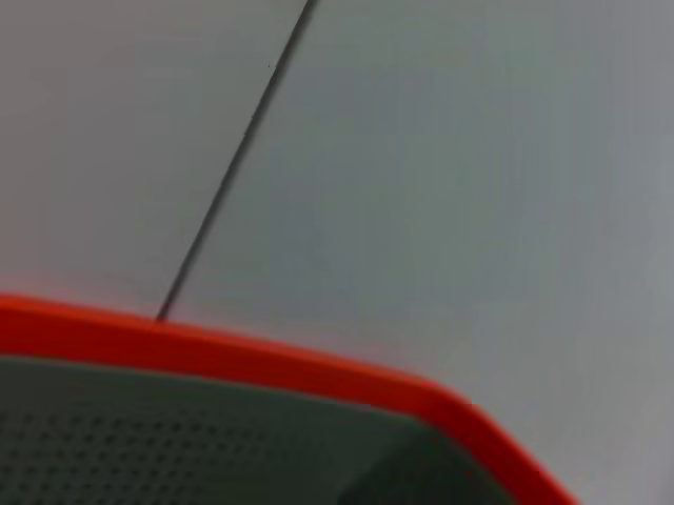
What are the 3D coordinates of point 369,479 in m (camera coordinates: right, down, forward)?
(0.024, 0.138, 0.400)

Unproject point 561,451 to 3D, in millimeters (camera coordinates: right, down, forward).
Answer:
(203, 172, 568)

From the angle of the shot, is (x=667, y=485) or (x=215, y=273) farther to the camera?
(x=667, y=485)

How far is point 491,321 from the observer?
422mm

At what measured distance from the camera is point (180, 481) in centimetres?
34.6

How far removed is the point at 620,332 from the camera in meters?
0.518

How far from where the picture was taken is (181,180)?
10.89 inches

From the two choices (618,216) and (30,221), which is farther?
(618,216)

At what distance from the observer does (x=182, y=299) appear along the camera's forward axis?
30.2 cm

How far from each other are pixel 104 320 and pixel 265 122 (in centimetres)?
11.3

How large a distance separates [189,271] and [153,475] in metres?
0.116

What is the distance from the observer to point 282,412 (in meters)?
0.356

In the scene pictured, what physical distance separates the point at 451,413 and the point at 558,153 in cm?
17.0

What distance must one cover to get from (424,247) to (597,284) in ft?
0.576

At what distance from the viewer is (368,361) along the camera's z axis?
38.2 cm

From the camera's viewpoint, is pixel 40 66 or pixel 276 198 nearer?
pixel 40 66

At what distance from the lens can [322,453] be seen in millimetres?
381

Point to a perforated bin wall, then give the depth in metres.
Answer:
(159, 443), 0.327 metres
